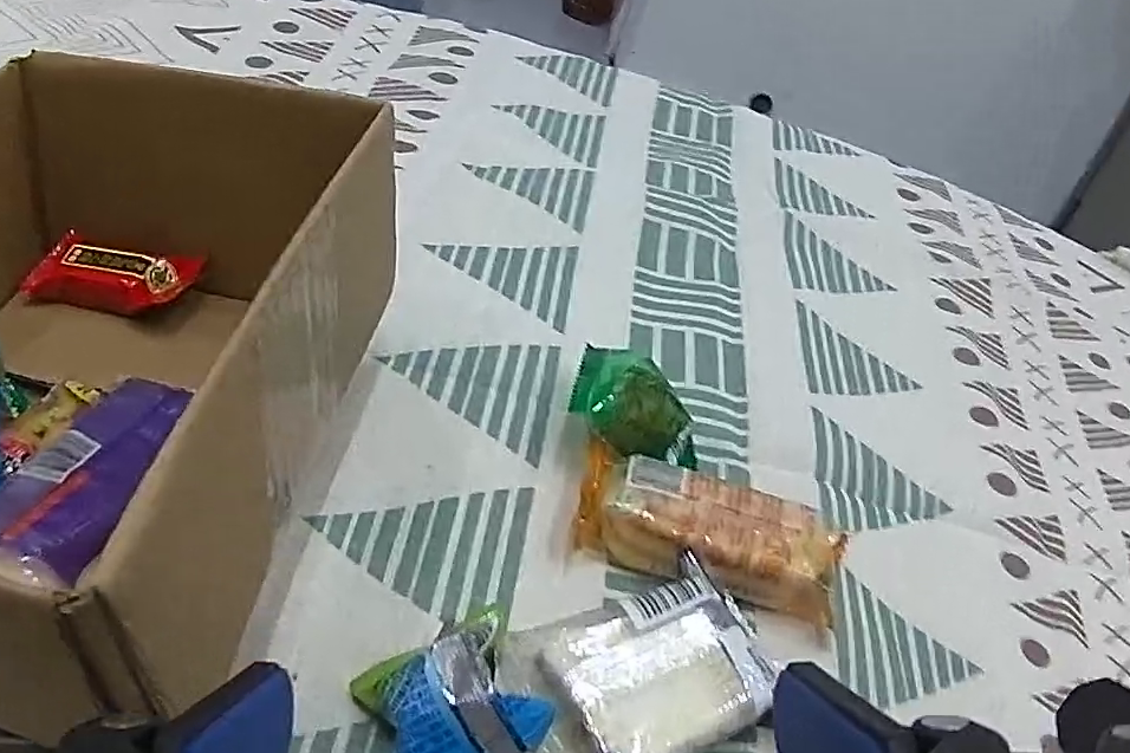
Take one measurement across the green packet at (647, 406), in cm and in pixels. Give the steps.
True size ≈ 4.4 cm
Endpoints: (572, 392), (688, 415)
Apparent size = √((688 − 572)² + (415 − 392)²) = 118 px
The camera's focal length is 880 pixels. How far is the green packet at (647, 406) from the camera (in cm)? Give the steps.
Depth = focal length × true size / apparent size = 880 × 4.4 / 118 = 32.8 cm
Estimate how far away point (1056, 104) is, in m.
1.324
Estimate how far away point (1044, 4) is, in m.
1.194
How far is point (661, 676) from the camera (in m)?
0.241
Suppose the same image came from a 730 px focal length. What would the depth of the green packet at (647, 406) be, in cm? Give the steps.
Depth = focal length × true size / apparent size = 730 × 4.4 / 118 = 27.2 cm
